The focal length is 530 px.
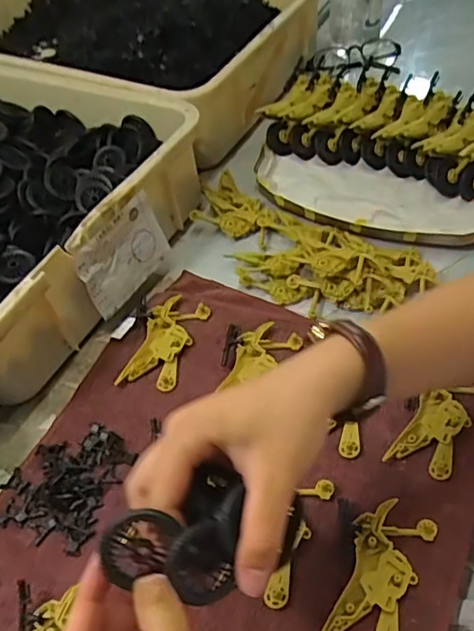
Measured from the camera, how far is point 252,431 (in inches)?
9.59

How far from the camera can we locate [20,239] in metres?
0.565

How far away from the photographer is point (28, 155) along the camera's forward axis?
609 mm

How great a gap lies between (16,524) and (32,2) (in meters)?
0.846

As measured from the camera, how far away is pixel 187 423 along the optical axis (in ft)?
0.818

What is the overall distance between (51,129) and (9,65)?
0.303 ft

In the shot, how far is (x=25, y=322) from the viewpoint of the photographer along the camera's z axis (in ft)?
1.471

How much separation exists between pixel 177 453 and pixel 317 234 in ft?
1.211

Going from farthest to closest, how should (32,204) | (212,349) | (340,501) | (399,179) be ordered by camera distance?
(399,179), (32,204), (212,349), (340,501)

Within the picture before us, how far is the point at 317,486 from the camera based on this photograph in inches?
14.87

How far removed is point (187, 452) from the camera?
245 millimetres

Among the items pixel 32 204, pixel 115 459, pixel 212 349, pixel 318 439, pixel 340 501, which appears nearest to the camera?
pixel 318 439

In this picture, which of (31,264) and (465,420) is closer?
(465,420)

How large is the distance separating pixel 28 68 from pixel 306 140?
31.5 cm

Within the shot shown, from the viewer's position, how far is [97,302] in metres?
0.506

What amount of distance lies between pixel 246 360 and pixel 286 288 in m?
0.095

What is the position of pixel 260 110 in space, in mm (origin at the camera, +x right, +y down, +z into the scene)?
(32, -233, 677)

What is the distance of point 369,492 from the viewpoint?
0.371 meters

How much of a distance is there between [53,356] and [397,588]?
348mm

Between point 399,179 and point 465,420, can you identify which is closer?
point 465,420

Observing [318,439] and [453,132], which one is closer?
[318,439]

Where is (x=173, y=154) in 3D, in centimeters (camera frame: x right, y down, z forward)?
(-5.7, -14.7, 55.0)

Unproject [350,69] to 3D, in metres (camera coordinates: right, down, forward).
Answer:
(0.169, -0.344, 0.820)
